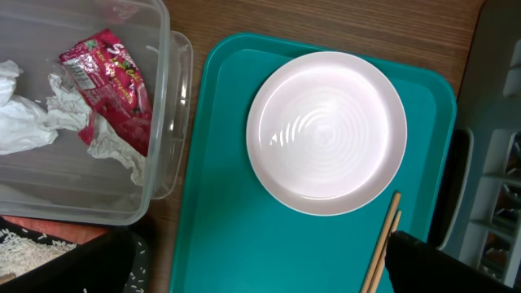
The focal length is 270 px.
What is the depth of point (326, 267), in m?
0.336
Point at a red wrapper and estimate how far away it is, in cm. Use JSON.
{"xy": [98, 63], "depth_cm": 27.0}
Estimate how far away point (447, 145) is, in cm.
32.1
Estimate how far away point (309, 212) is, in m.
0.310
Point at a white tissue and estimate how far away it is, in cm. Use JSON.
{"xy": [26, 134], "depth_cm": 27.8}
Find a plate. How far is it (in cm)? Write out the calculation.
Pixel: (326, 127)
Edges: (326, 52), (326, 215)
Apparent size = 215 - 52 = 163 px
Real size ≈ 18.7 cm
Depth = focal length · real size / apparent size = 270 · 18.7 / 163 = 31.0 cm
